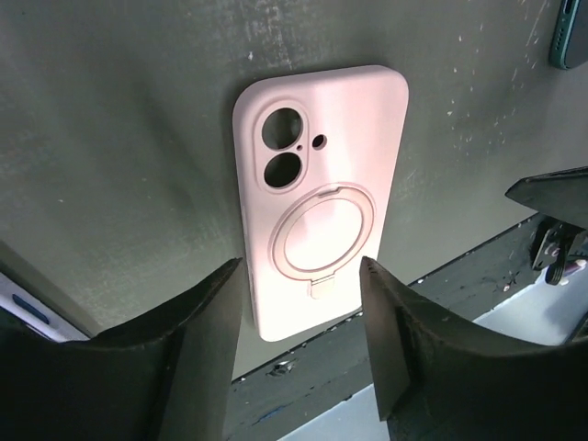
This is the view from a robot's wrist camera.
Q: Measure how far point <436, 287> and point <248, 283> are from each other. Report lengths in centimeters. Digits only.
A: 17.2
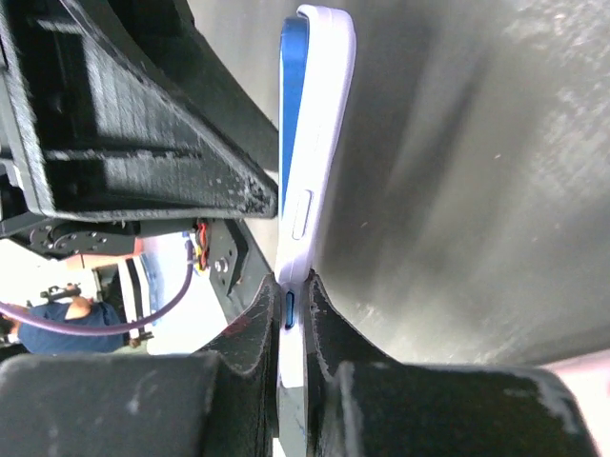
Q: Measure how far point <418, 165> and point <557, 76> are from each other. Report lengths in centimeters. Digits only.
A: 5.4
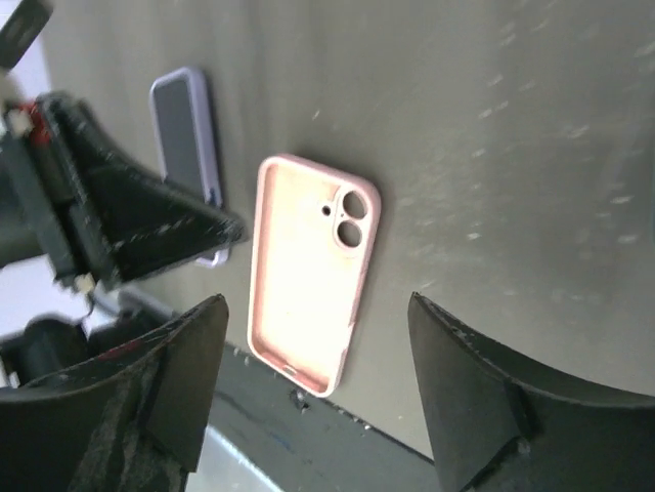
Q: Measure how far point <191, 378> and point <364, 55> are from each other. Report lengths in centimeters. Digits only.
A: 16.6
